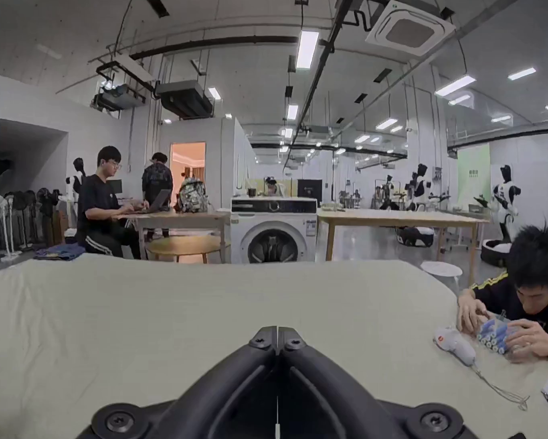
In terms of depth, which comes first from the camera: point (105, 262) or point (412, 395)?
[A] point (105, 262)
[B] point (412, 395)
[B] point (412, 395)
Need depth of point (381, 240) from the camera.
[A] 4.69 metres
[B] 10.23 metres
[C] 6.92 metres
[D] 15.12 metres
[A] 4.69 metres
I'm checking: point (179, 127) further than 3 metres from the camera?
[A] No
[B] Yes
[B] Yes
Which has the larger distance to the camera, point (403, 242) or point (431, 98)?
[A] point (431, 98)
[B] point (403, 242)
[A] point (431, 98)
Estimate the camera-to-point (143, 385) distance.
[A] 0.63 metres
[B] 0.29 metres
[B] 0.29 metres
